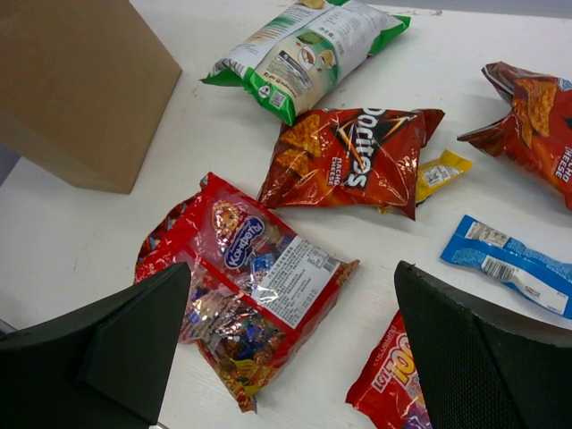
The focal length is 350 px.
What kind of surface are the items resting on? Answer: They are on a plain white surface.
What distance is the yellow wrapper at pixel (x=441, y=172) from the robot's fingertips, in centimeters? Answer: 32.5 cm
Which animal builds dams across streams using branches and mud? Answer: The beaver
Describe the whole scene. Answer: Colorful snack packages, including red, orange, green, yellow and blue ones, lie spread over a white surface. A plain brown box stands at the upper left. Two black gripper fingers reach in from the bottom edge of the view.
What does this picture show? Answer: It shows several packaged snacks scattered on a white surface, with two dark gripper fingers at the bottom and a brown box in the corner.
